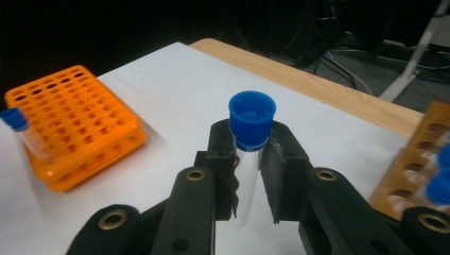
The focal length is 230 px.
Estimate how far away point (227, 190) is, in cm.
7.3
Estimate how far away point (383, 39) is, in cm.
134.5
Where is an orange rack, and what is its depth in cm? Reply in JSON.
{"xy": [88, 126], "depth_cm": 29.6}
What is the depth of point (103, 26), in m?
0.96
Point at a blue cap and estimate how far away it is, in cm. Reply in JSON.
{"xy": [252, 106], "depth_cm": 7.5}
